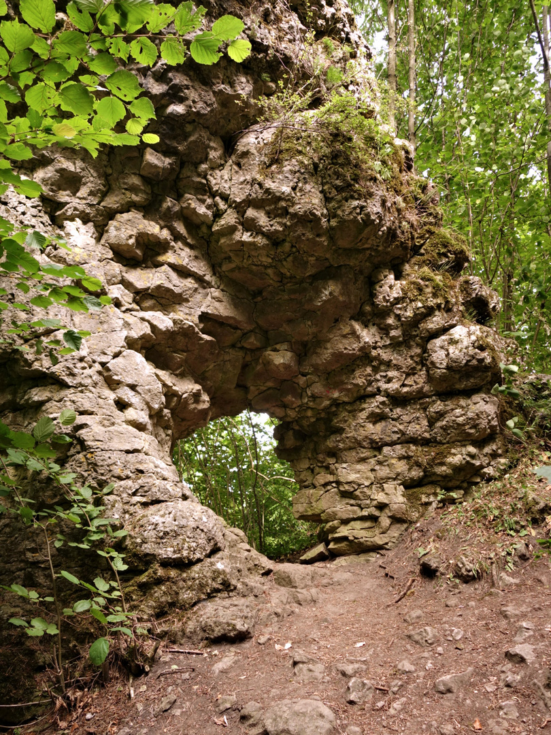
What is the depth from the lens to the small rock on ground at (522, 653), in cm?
277.0
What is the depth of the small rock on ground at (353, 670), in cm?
305.3
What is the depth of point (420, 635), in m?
3.41
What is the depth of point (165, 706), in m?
2.84
